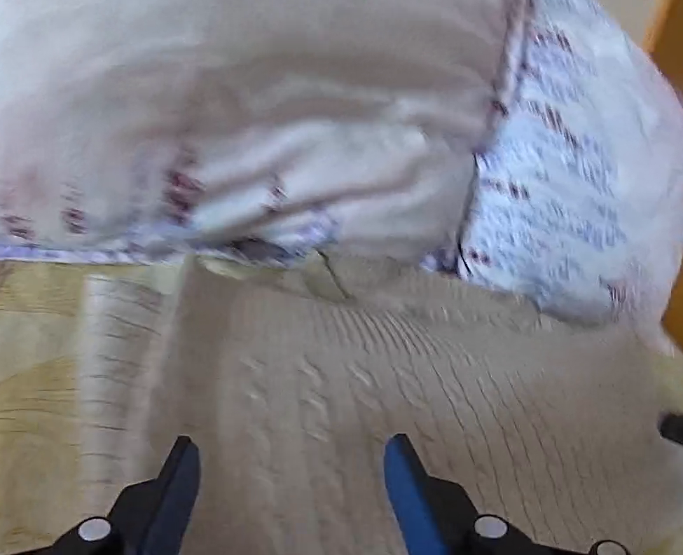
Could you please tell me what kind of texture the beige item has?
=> Cable knit with ribbing
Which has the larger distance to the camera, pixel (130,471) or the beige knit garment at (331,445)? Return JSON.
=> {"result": "beige knit garment at (331,445)"}
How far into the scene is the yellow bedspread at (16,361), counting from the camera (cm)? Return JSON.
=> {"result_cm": 16.5}
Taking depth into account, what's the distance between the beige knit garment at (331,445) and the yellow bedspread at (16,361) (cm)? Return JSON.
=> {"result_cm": 16.3}
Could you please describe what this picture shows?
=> A beige knitted item lies on a yellowish cloth in front of pale pillows with printed markings, with dark gripper fingers at the bottom edge.
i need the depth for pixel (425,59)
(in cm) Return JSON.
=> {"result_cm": 27.1}
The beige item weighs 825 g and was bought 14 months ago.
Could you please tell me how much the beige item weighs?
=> The beige item weighs 825 g.
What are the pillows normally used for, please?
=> They are normally used to support the head while resting or sleeping.
